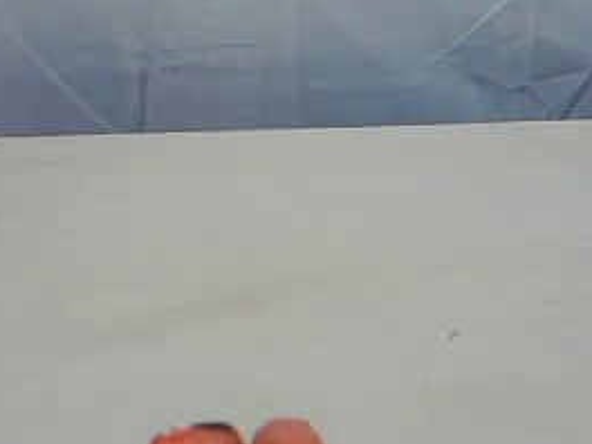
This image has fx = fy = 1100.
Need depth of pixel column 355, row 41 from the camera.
around 72.6 cm
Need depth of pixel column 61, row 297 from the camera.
around 53.0 cm
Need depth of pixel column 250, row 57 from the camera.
around 73.2 cm
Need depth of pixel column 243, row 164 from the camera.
around 65.5 cm
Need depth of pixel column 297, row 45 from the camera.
around 72.8 cm
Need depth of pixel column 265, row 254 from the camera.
around 56.1 cm
